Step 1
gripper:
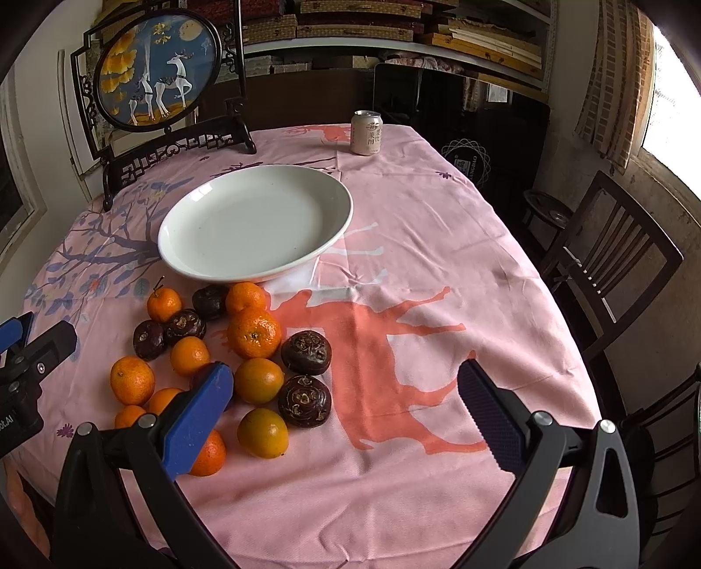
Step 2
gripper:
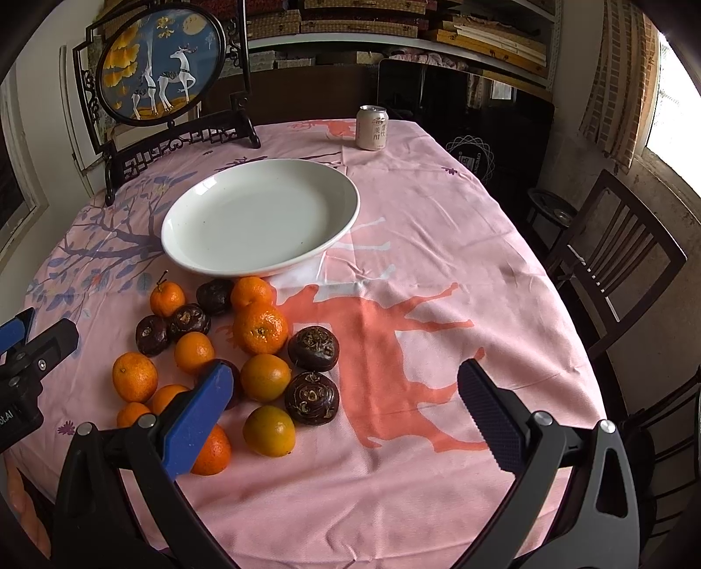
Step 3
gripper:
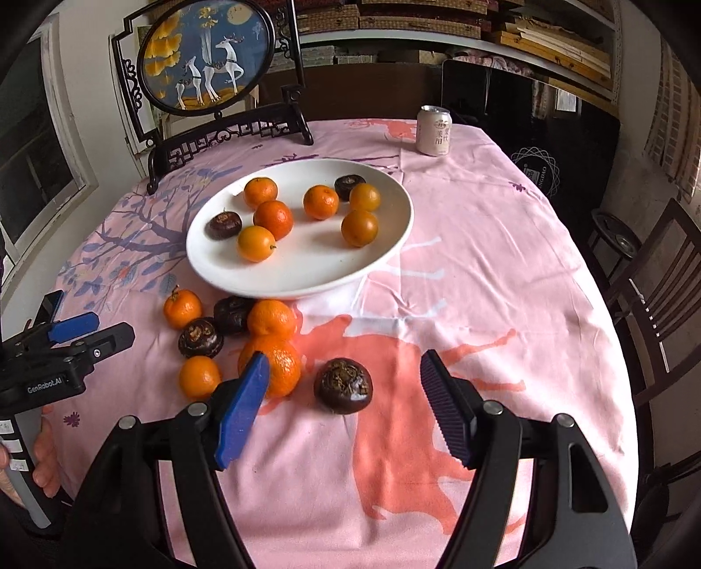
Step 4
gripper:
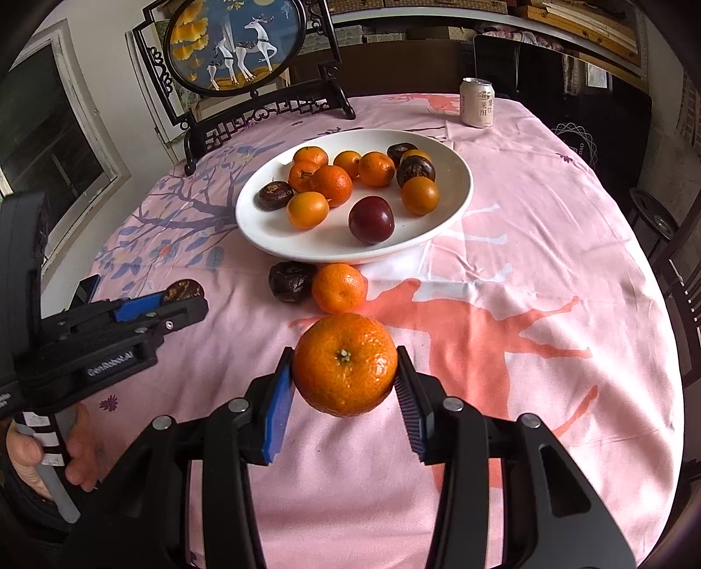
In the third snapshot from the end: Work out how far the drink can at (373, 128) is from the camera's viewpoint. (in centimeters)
47.0 cm

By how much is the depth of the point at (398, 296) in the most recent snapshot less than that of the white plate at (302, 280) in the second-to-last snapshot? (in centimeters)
4.3 cm

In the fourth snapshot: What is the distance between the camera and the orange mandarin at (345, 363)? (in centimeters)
9.8 cm

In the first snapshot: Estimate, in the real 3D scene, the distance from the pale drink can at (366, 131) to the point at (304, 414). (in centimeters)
50.5 cm

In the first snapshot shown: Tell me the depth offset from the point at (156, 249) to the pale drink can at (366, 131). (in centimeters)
16.4 cm

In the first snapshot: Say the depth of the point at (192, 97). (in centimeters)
42.4 cm

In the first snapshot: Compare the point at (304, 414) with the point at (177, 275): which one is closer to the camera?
The point at (304, 414)

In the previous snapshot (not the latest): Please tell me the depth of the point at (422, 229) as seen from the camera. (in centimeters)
29.5 cm

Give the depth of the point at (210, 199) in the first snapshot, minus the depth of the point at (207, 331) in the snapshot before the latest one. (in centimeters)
15.8 cm

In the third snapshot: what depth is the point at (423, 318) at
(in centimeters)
21.4 cm

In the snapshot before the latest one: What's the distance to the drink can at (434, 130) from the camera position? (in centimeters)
40.4 cm

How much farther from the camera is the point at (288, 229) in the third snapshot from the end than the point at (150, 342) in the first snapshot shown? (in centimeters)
11.5 cm

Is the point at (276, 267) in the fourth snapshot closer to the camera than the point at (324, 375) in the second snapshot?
No

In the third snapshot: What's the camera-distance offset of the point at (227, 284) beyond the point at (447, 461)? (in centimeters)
9.1 cm

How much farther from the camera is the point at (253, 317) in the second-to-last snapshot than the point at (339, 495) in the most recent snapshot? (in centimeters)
7.2 cm

